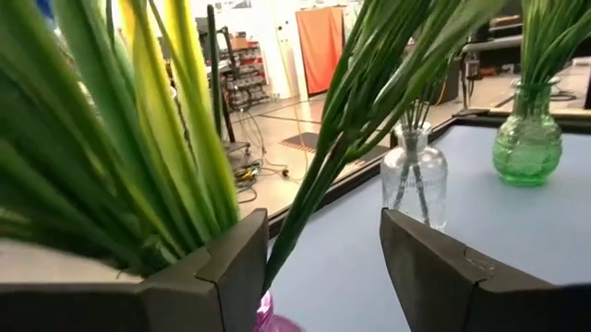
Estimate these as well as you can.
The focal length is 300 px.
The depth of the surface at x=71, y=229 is 3.2 in.
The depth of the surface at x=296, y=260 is 12.9 in.
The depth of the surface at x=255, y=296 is 3.3 in.
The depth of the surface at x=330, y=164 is 3.7 in.
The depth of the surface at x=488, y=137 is 22.4 in.
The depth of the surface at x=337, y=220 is 15.3 in.
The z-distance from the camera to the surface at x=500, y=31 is 35.8 in.
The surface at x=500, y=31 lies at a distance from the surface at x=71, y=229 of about 45.7 in.
